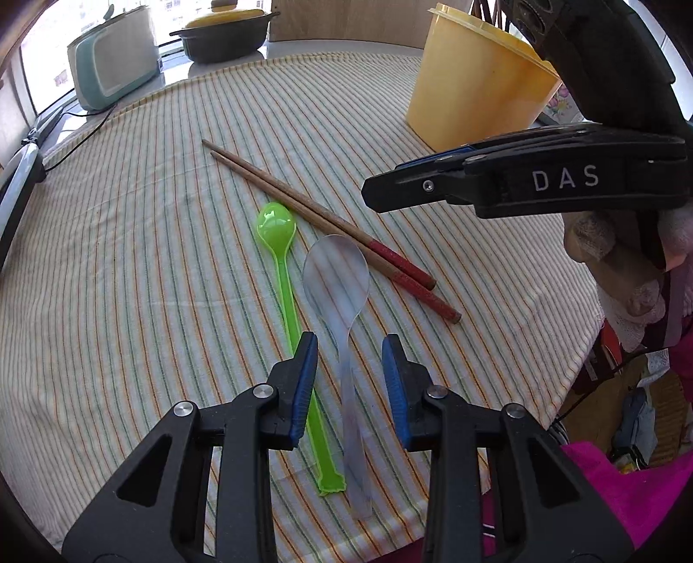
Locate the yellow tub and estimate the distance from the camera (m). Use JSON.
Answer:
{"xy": [472, 91], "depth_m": 0.163}

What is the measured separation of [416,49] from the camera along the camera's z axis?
500 mm

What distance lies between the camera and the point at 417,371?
8.8 cm

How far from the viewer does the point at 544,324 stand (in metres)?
0.168

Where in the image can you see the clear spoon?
(342,299)

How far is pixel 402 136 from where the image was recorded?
23.9cm

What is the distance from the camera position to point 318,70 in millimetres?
294

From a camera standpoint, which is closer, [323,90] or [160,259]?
[160,259]

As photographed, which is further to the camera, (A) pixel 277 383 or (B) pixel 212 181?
(B) pixel 212 181

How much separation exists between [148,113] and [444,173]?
0.335 metres

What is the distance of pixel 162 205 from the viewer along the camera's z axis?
0.517ft

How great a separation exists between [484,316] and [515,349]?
1.39 inches

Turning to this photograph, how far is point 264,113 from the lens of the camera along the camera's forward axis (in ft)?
0.734

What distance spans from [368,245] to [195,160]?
0.160 metres

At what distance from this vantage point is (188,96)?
0.755 ft

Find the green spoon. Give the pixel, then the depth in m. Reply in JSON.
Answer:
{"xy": [282, 277], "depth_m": 0.150}

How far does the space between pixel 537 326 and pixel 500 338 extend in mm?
44

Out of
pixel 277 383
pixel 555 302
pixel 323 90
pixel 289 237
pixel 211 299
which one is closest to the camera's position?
pixel 277 383

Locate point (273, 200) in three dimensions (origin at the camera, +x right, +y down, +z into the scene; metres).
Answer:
(-0.051, -0.051, 0.175)

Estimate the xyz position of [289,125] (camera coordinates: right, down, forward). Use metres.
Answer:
(-0.054, -0.139, 0.219)
